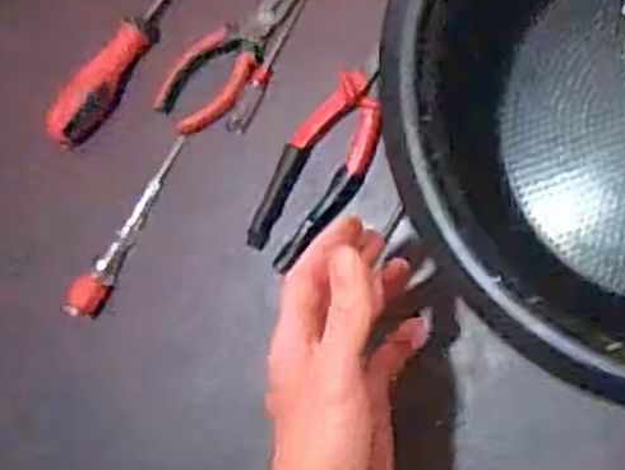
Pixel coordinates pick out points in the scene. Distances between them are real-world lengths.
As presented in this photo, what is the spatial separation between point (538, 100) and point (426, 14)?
14.8 centimetres

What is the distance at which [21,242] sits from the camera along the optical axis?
777mm

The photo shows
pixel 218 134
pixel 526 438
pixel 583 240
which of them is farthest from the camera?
pixel 218 134

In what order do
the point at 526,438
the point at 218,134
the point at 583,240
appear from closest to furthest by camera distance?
the point at 583,240
the point at 526,438
the point at 218,134

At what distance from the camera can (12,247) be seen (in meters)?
0.777

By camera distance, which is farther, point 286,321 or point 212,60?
point 212,60

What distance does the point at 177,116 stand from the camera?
709 millimetres

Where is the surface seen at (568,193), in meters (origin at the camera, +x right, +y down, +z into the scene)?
(0.150, -0.024, 0.560)

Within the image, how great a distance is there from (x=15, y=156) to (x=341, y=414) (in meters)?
0.423

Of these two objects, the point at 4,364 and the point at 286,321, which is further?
the point at 4,364

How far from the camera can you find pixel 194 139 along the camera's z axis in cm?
71.2

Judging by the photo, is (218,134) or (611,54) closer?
(611,54)

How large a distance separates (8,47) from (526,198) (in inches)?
16.39

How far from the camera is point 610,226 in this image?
55.4cm

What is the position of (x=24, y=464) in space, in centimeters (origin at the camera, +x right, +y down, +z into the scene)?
(-22.8, 18.2, 78.7)

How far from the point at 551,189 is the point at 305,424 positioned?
0.708ft

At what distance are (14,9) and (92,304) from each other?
0.231m

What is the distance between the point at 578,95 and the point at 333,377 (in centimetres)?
24.3

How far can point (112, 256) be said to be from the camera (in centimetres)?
70.2

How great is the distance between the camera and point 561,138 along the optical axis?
564 mm

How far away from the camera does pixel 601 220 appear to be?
0.555 m

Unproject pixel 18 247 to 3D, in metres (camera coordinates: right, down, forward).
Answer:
(-0.231, 0.009, 0.779)

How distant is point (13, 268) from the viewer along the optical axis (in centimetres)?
77.9
